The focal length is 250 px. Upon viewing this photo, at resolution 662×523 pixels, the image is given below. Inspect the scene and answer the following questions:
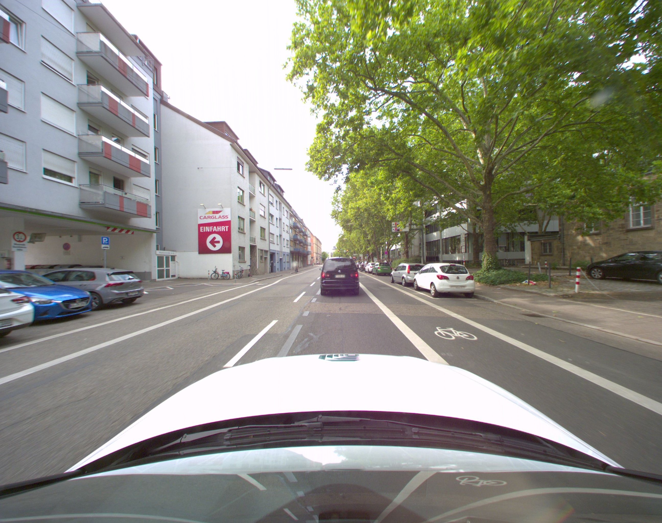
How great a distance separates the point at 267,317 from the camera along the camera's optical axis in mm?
6781

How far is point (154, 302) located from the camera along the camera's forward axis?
10.2m

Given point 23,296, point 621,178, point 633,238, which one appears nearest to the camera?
point 23,296

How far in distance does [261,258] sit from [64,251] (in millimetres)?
16947

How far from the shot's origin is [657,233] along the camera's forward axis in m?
18.2

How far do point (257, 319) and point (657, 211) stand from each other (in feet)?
93.6

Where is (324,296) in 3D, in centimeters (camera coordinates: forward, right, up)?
(1066, -48, -156)

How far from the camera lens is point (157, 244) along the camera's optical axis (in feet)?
71.1

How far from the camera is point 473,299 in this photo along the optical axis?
10.2 m

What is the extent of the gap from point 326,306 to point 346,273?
7.63 ft

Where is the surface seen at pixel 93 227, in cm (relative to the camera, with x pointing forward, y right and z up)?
(1546, -1512, 198)

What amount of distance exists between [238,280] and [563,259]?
32489 millimetres

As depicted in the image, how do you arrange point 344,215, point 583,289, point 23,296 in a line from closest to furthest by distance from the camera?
point 23,296, point 583,289, point 344,215

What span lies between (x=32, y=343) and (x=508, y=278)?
669 inches

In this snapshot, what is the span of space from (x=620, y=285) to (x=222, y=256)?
25.4 m

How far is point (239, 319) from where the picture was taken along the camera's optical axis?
6611mm

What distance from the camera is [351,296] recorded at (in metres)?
10.6

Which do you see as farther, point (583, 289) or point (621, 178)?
point (621, 178)

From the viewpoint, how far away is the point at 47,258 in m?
19.3

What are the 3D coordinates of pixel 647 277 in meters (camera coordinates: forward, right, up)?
(11.08, 13.95, -0.77)

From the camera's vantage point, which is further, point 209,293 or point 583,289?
point 209,293

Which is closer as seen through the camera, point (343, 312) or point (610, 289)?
point (343, 312)

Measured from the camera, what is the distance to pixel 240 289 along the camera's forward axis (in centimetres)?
1434
